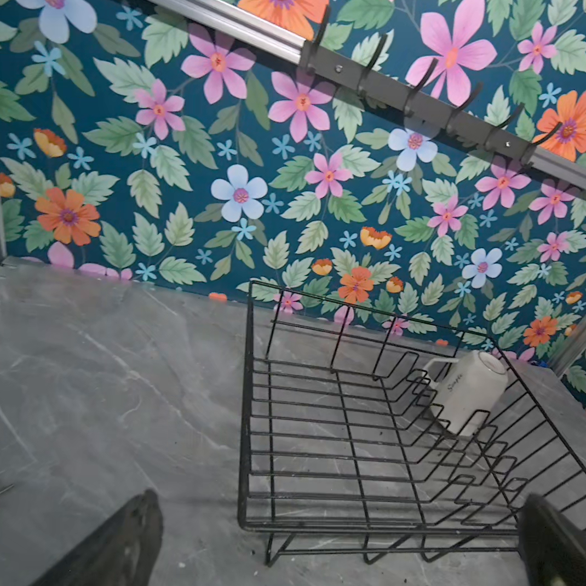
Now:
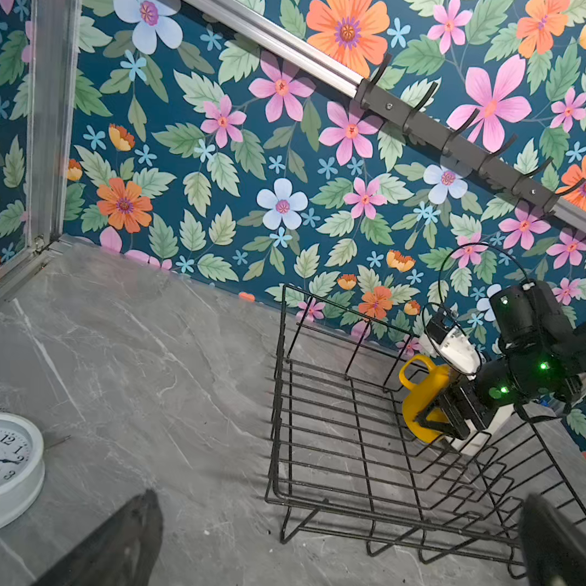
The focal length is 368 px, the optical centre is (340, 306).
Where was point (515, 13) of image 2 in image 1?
out of view
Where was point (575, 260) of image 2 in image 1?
[560, 213]
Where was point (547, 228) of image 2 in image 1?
[527, 181]
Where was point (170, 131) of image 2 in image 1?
[103, 128]
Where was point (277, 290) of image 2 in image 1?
[247, 286]
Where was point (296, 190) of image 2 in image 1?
[252, 176]
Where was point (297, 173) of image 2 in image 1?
[251, 157]
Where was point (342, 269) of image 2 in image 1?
[314, 255]
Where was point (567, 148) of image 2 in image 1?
[539, 91]
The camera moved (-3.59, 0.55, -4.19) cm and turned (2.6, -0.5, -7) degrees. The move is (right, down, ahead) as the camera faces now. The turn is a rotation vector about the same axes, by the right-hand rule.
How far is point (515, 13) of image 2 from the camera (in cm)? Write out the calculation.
Same point in image 1: out of view, so can't triangulate
Depth by eye ≈ 53.0 cm
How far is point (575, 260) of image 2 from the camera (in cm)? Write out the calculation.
Same point in image 1: (560, 213)
Lens distortion: small
Corrected for the turn = (560, 213) rotated by (-2.6, 0.5, 7) degrees = (571, 258)
Parallax in x = 571 - 575 = -4 px, too small to triangulate
Depth by eye ≈ 76.9 cm
